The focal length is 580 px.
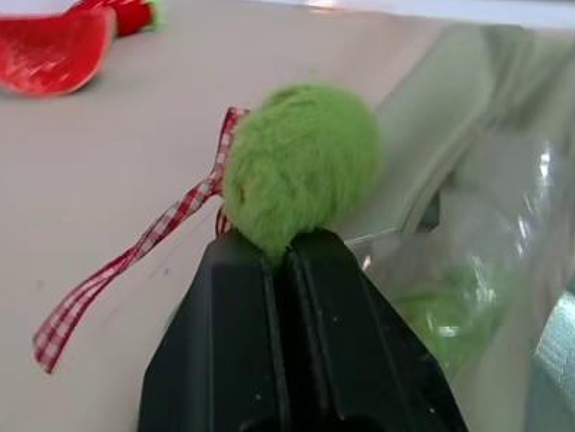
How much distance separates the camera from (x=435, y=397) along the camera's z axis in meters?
0.06

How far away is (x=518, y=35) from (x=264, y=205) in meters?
0.11

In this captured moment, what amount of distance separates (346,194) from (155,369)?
40 mm

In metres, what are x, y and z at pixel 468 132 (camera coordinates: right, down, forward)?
(0.040, -0.019, 0.135)

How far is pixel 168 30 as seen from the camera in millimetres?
671

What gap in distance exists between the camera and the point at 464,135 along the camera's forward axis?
0.13 m

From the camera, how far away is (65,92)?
527mm

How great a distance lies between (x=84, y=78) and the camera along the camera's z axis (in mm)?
525

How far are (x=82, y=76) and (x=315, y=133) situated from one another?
1.614 feet

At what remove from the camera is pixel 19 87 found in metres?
0.52

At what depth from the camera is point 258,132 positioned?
0.09 m

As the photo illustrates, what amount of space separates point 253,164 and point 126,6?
24.37 inches

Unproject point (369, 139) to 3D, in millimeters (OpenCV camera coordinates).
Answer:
(13, -12, 95)

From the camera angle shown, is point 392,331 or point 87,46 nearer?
point 392,331

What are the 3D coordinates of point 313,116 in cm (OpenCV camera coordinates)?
(0.4, -1.5, 8.9)

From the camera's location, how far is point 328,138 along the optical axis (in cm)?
8.8

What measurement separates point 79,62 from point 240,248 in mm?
499

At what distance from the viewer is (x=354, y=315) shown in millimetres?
70
